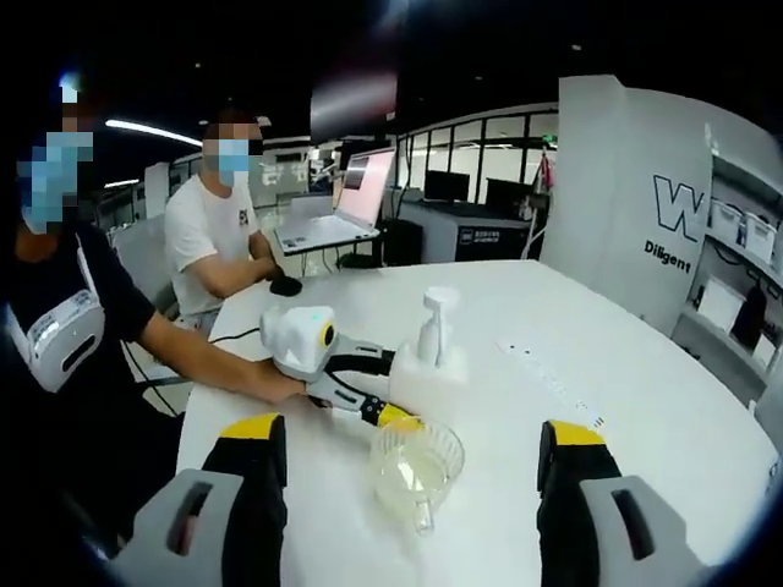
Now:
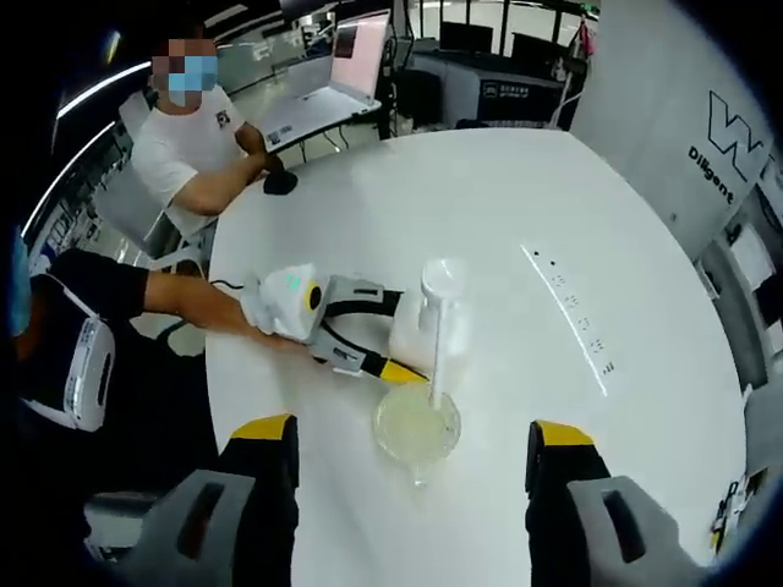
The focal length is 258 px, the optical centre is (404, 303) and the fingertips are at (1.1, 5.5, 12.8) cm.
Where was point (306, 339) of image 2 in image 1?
[312, 374]
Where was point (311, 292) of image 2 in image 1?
[327, 329]
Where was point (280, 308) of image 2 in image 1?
[299, 334]
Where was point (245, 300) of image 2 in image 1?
[258, 335]
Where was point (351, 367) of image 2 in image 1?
[351, 408]
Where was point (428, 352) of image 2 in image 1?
[427, 382]
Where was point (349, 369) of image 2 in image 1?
[348, 409]
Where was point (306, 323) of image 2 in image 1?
[317, 356]
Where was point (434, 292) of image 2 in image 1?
[434, 298]
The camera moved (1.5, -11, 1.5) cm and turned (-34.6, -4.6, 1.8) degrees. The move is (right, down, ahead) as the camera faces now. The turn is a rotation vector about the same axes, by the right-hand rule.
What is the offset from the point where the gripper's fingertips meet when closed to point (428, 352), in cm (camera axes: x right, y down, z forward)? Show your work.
Same point in image 1: (427, 382)
Lens distortion: small
Without the rotation = (427, 382) rotated by (34.6, 4.6, -1.8) degrees = (449, 220)
Disparity in y = 220 - 352 = -132 px
Pixels from centre = 220 - 303 = -83 px
Depth = (focal length * move down - pixels from centre * move ahead) / disparity = (258 * (-11) - (-83) * 1.5) / (-132) = (-2838 - (-124.5)) / (-132) = -2713.5 / (-132) = 20.6 cm
Right of the camera = (x - centre x) * depth / focal length = (428 - 404) * 20.6 / 258 = 1.9 cm
Down from the camera = (y - centre y) * depth / focal length = (352 - 303) * 20.6 / 258 = 3.9 cm
From the fingertips = (right, down, depth) - fingertips = (1.9, 3.9, 20.6) - (1.1, 5.5, 12.8) = (0.8, -1.6, 7.8) cm
Between the fingers? no
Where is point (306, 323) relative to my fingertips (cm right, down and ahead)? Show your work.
Same point in image 1: (317, 356)
Lens distortion: small
Without the rotation = (317, 356) rotated by (34.6, 4.6, -1.8) degrees = (335, 197)
Disparity in y = 197 - 323 = -126 px
Pixels from centre = 197 - 303 = -106 px
Depth = (focal length * move down - pixels from centre * move ahead) / disparity = (258 * (-11) - (-106) * 1.5) / (-126) = (-2838 - (-159)) / (-126) = -2679 / (-126) = 21.3 cm
Right of the camera ≈ -8.5 cm
Down from the camera ≈ 1.8 cm
From the fingertips = (right, down, depth) - fingertips = (-8.5, 1.8, 21.3) - (1.1, 5.5, 12.8) = (-9.6, -3.7, 8.5) cm
Between the fingers? no
